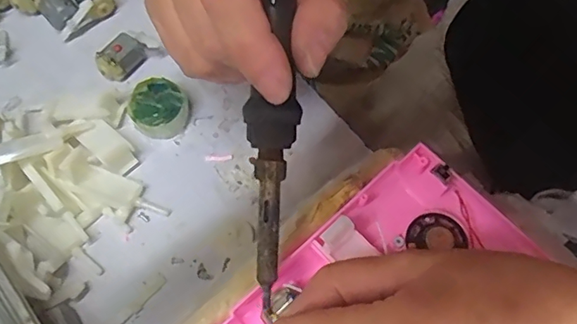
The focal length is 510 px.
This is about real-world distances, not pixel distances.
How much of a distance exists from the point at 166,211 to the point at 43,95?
10.6cm

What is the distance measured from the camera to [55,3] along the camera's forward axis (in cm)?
31.1

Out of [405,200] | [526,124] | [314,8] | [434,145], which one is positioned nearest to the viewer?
[314,8]

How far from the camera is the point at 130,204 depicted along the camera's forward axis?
0.892ft

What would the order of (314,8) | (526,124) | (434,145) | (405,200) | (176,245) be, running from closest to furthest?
(314,8)
(405,200)
(176,245)
(434,145)
(526,124)

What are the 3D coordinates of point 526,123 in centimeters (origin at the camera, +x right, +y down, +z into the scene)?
(19.7, -3.2, 41.9)

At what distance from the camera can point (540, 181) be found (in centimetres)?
42.3

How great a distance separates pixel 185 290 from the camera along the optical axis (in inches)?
10.20

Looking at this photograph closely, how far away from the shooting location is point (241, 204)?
28.1cm

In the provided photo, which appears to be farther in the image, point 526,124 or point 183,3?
point 526,124

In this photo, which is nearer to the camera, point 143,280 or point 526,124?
point 143,280

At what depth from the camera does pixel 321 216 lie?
23.6cm

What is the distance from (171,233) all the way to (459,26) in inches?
11.37

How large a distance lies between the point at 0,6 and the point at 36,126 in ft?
0.32

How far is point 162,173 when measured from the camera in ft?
0.95

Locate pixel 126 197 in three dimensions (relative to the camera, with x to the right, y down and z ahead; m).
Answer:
(-0.087, 0.019, 0.272)

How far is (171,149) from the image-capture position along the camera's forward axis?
0.966 feet

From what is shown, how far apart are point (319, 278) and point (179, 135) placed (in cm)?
14.4

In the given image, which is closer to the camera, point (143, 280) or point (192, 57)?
point (192, 57)

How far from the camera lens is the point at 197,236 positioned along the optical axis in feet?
0.89

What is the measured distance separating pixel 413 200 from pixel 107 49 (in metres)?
0.20

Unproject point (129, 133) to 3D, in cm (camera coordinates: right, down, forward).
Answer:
(-9.4, -1.7, 29.8)

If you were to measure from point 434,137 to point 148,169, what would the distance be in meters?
0.20
